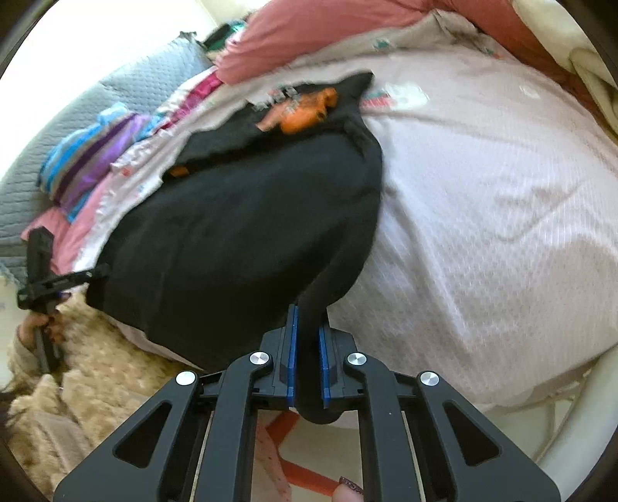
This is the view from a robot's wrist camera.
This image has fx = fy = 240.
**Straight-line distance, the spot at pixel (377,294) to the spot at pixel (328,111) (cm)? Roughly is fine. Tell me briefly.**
~23 cm

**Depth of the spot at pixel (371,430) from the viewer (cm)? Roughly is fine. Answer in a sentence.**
The camera is 5 cm from the spot at pixel (371,430).

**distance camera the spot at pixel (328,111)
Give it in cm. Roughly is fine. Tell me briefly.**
25 cm, roughly.

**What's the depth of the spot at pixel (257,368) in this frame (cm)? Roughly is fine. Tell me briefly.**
About 7 cm.

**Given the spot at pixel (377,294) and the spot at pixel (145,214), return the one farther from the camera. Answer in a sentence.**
That would be the spot at pixel (145,214).

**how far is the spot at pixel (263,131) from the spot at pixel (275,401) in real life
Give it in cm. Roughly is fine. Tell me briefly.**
Approximately 30 cm.

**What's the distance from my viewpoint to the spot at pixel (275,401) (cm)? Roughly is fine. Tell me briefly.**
Approximately 6 cm.

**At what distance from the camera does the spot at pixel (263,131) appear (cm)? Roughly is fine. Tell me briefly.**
Maybe 27 cm.

